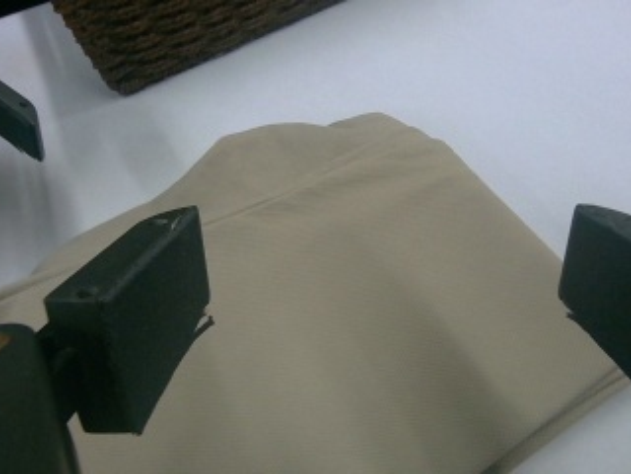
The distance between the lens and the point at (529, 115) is 0.23 m.
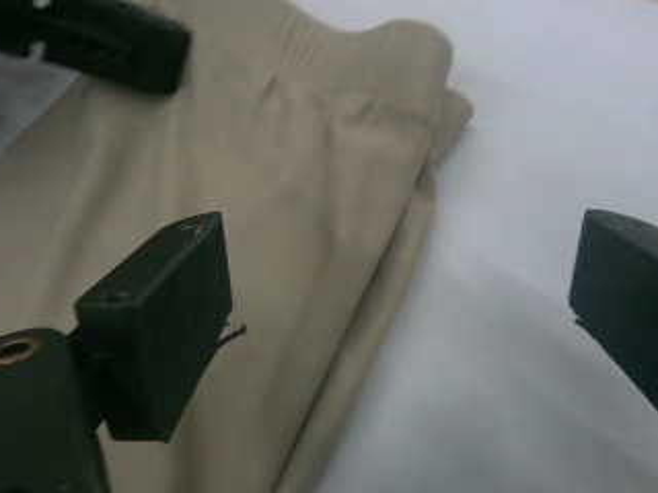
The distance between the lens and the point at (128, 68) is 0.15 m.
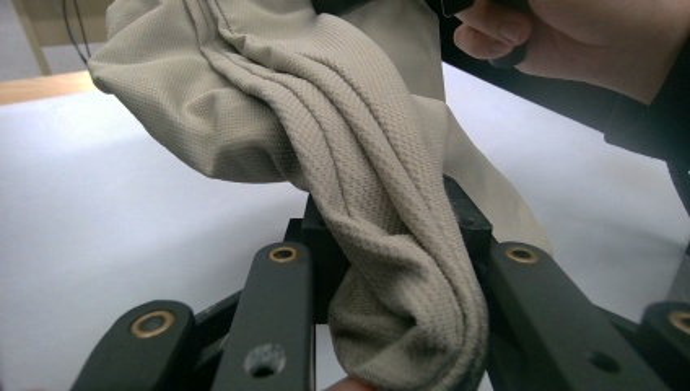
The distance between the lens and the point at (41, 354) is 0.18 m.
